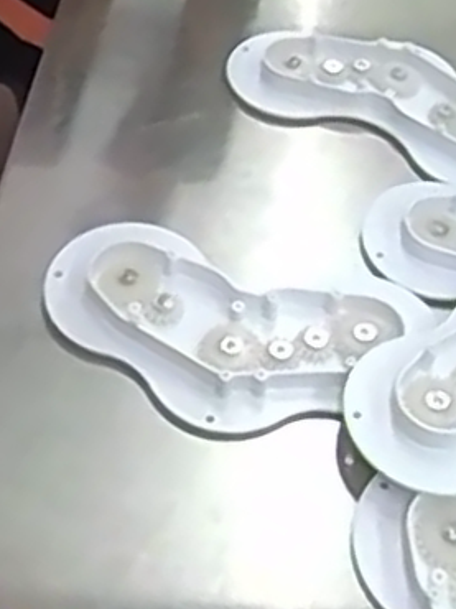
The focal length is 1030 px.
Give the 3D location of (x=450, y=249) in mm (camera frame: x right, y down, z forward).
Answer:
(90, -22, 415)

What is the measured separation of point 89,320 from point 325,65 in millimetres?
178

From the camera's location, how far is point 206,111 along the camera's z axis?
471 millimetres

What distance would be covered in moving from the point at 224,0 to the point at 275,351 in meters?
0.227

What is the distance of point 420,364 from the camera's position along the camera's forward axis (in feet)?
1.205

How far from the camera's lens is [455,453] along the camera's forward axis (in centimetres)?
34.7

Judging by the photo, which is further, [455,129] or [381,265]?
[455,129]

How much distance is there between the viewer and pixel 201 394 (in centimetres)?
37.6

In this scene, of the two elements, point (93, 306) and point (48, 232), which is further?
point (48, 232)

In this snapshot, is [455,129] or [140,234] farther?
[455,129]

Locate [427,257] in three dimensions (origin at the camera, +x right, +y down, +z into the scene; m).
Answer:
(0.080, -0.019, 0.413)

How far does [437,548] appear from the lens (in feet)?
1.112

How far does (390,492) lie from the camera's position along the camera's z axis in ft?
1.140

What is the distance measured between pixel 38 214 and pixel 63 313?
0.060 metres

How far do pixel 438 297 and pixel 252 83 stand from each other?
14.3 centimetres

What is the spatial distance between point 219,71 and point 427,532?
0.247m

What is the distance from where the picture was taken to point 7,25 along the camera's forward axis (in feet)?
2.628

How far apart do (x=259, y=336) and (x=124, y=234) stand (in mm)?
69

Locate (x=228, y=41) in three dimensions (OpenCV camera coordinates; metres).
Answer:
(0.000, -0.130, 0.501)

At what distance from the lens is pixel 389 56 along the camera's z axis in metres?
0.483

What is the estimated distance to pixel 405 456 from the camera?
1.142 feet
